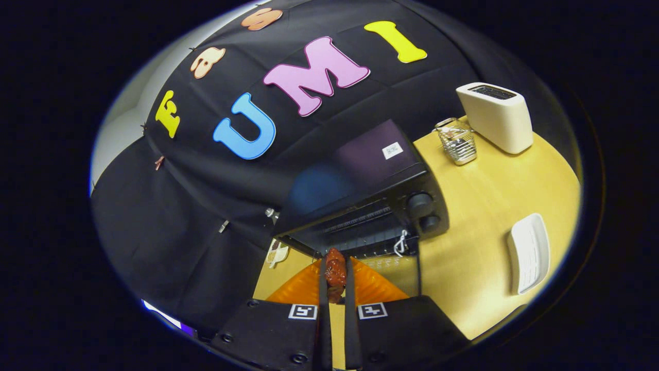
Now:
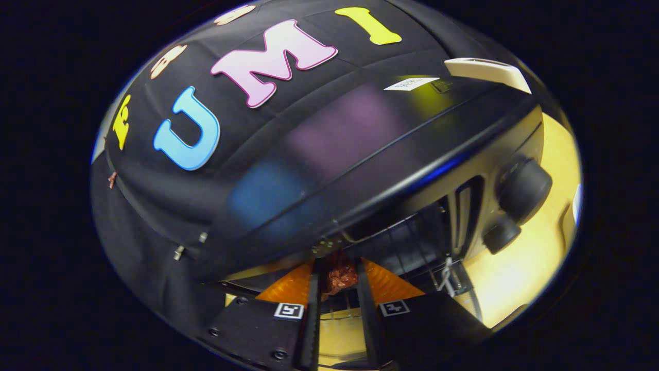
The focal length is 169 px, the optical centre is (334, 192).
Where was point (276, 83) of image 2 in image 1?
[321, 98]
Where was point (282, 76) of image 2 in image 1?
[326, 92]
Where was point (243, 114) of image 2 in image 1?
[294, 120]
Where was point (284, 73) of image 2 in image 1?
[328, 90]
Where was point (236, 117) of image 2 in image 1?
[288, 122]
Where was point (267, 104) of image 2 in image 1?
[315, 114]
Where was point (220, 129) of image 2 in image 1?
[276, 130]
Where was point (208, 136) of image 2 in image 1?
[266, 135]
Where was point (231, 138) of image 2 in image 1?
[284, 138]
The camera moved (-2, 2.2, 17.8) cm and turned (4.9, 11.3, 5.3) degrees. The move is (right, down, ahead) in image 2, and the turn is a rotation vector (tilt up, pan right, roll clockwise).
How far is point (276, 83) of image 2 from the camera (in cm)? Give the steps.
Match in image 1: (321, 98)
Lens distortion: too large to triangulate
Depth by eye: about 38.7 cm
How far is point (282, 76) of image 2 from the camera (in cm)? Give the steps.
Match in image 1: (326, 92)
Lens distortion: too large to triangulate
Depth by eye: about 37.6 cm
